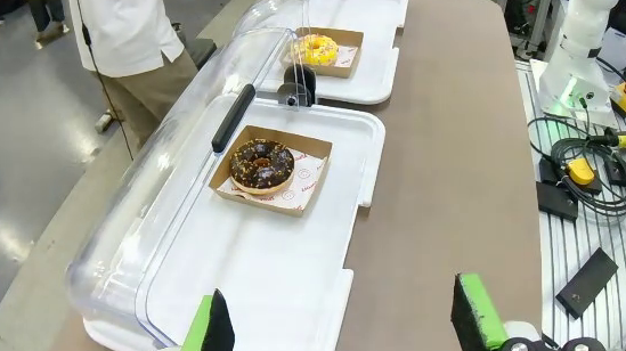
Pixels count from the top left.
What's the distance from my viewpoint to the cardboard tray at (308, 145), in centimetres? 61.3
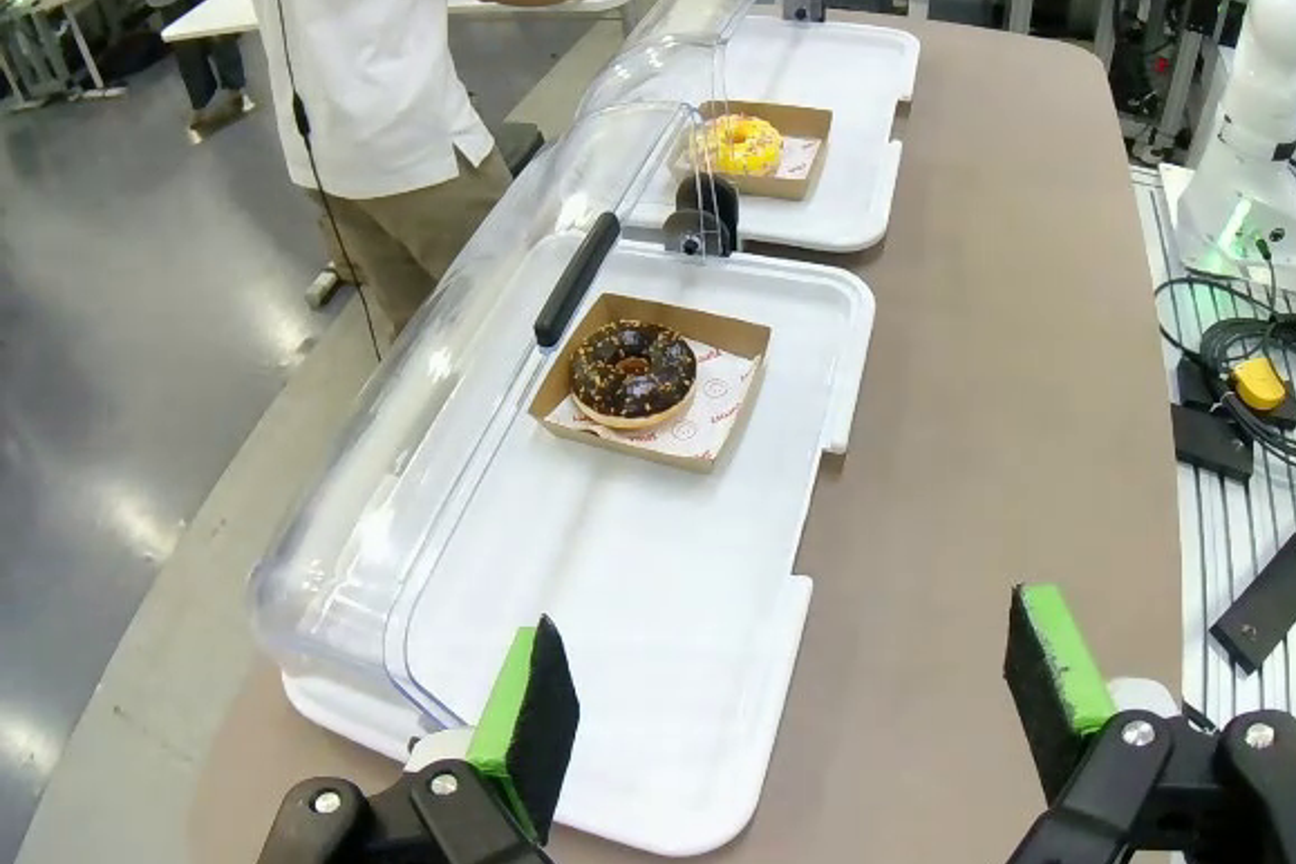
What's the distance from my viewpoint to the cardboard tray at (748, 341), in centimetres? 60.8
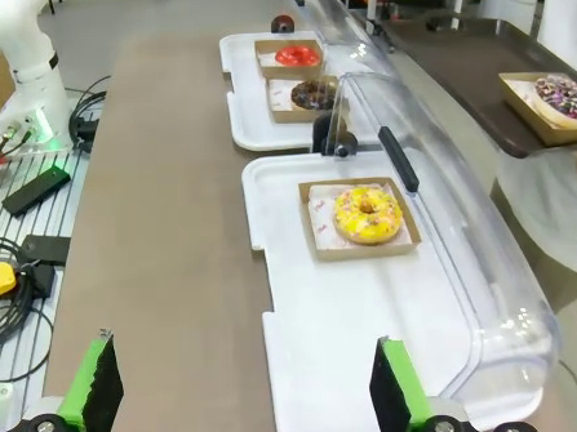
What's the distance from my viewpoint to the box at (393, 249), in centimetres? 57.9
